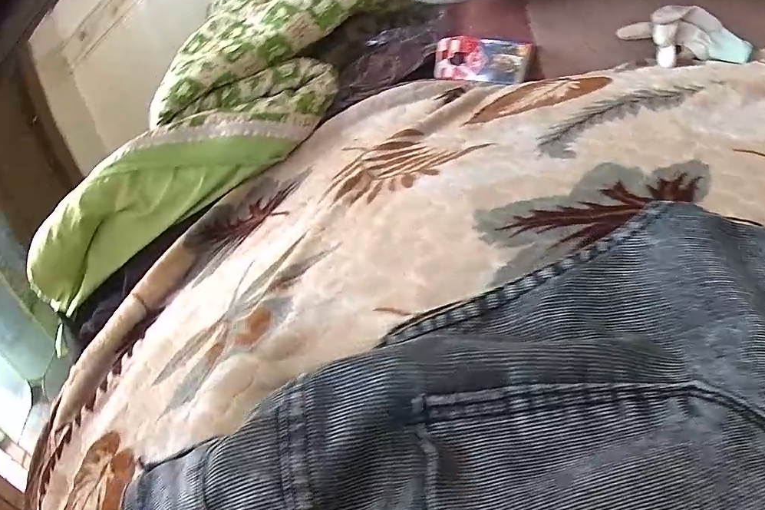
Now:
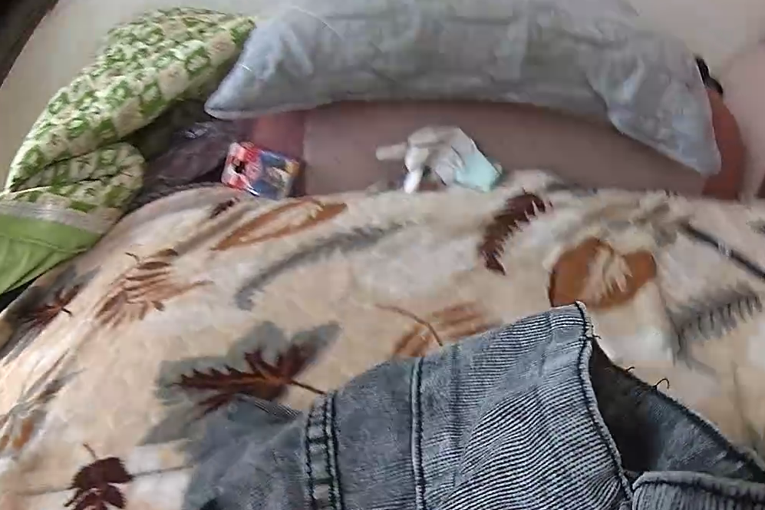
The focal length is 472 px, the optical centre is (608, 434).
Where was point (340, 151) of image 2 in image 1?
[573, 34]
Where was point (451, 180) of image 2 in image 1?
[704, 55]
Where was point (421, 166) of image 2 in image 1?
[672, 42]
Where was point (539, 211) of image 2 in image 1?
out of view
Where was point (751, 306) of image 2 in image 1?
out of view
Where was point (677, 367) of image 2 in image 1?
out of view
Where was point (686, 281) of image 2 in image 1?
out of view
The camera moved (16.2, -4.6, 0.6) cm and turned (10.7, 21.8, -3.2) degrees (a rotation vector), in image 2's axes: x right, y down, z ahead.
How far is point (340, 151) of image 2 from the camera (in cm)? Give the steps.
Match in image 1: (573, 34)
Lens distortion: too large to triangulate
Depth by eye ≈ 45.7 cm
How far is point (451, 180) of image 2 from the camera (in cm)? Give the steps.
Match in image 1: (704, 55)
Lens distortion: too large to triangulate
Depth by eye ≈ 53.2 cm
